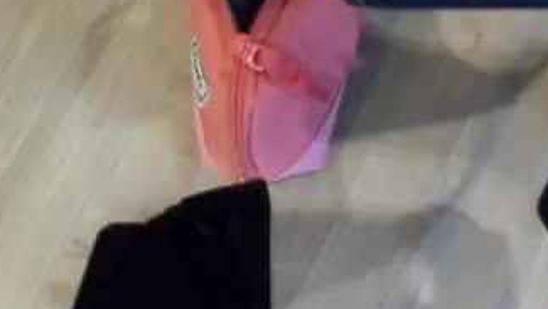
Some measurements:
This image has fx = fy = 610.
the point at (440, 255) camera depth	37.6 cm
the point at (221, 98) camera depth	32.0 cm
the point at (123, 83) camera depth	39.6 cm
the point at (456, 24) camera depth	40.3 cm
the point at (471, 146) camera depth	38.8 cm
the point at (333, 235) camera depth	37.8 cm
